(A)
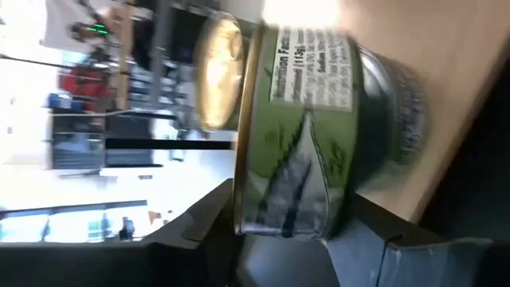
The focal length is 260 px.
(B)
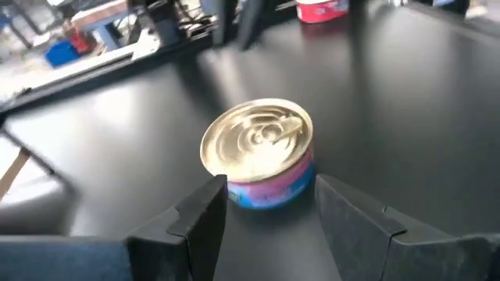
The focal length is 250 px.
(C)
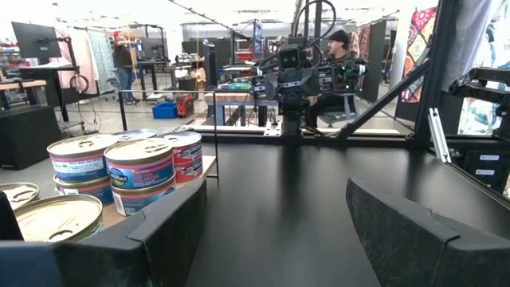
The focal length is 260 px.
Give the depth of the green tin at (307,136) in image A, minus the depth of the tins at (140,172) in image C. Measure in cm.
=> -24.2 cm.
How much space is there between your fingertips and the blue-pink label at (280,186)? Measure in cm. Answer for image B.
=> Approximately 5.7 cm.
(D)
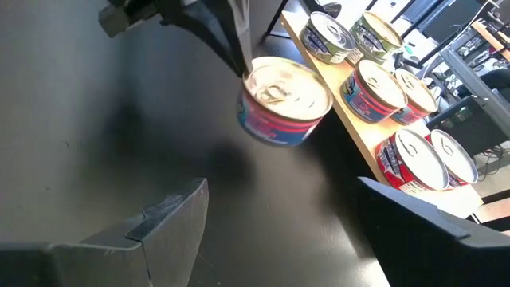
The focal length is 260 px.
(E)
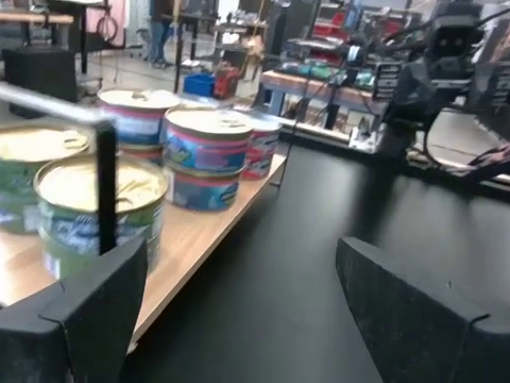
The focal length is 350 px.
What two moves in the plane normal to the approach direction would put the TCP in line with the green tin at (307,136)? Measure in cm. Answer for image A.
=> 0.5 cm to the right, then 3.2 cm up.
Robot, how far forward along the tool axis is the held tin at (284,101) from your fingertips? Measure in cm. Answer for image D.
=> Approximately 12.8 cm.
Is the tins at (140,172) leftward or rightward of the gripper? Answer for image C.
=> Left.
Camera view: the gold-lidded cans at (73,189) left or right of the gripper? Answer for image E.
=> Left.
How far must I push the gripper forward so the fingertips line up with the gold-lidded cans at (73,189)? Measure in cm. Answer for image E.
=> Approximately 11.5 cm.
